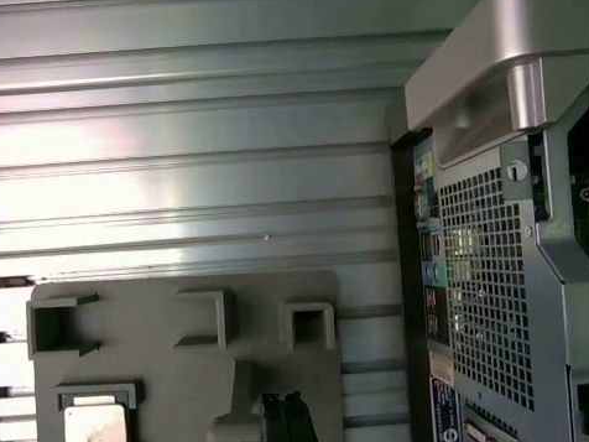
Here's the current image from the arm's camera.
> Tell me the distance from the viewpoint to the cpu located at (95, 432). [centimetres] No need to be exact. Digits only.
31
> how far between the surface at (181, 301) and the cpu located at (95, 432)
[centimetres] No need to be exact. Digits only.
11
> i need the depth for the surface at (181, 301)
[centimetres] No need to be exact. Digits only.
34
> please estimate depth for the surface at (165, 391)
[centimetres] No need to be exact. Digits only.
33
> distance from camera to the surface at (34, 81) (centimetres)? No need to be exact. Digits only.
35
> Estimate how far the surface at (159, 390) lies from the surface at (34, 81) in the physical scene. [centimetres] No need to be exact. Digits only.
24
